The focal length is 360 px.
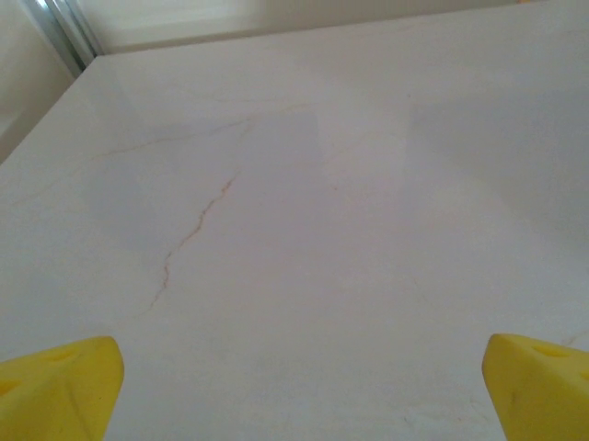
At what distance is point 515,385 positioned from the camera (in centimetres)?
8.1

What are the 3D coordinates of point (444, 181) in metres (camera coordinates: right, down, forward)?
(0.087, -0.022, 0.208)

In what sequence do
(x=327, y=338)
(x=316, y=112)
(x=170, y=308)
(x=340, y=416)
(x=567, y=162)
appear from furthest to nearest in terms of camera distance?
(x=316, y=112), (x=567, y=162), (x=170, y=308), (x=327, y=338), (x=340, y=416)

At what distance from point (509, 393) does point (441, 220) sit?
11.8cm

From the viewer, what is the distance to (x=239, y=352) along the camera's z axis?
0.527 feet

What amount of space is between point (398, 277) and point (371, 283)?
0.045ft

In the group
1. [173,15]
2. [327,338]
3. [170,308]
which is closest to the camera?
[327,338]

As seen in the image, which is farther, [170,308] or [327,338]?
[170,308]

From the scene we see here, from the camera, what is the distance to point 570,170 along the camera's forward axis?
20.0 centimetres

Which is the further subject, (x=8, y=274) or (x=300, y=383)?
(x=8, y=274)

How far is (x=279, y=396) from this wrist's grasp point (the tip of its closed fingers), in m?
0.065

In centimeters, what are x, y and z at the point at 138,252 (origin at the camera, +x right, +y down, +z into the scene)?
(-9.0, 1.9, 20.8)

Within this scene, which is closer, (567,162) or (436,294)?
(436,294)

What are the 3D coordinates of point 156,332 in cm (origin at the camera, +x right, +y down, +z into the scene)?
(-6.6, 5.4, 17.3)

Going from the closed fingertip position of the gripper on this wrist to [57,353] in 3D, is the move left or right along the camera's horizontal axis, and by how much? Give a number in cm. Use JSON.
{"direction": "left", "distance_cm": 5.6}

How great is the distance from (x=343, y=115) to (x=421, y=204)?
0.101m

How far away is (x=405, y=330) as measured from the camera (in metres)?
0.156

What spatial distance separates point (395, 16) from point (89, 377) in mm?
428

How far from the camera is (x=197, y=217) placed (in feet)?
0.720

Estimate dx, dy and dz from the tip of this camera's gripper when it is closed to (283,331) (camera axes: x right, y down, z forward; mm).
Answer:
(-7, 16, 71)

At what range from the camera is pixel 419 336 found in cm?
15.3

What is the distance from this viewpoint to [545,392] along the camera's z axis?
72 millimetres

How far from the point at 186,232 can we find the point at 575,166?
22.4 cm

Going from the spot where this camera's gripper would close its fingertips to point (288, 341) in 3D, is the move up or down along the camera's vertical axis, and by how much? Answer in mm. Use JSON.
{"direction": "down", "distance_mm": 19}

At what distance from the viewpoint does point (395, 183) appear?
21.3 cm

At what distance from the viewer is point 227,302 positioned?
7.01 inches

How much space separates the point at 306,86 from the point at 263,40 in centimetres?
11.2
